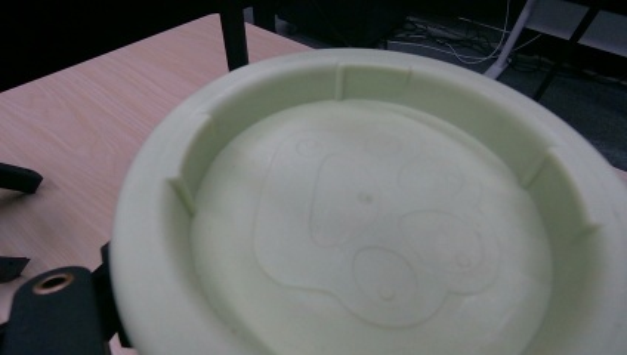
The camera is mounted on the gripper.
Q1. Is distance camera to point (67, 132) smaller than 0.2 m?
A1. no

Q2. Can you tell if point (436, 56) is closer to the camera than point (605, 30)?
A2. no

Q3. Tell me if point (62, 169) is farther away than point (380, 40).
A3. no

Q4. What is the depth value of point (61, 98)?
A4. The camera is 0.42 m from point (61, 98).

Q5. Point (527, 52) is how far from the camera?
A5. Around 1.81 m.

Q6. From point (436, 56), how far is point (605, 30)?
A6. I'd say 0.69 m.

Q7. Give an estimate of the distance between point (380, 40) and point (527, 52).
A7. Roughly 0.83 m.

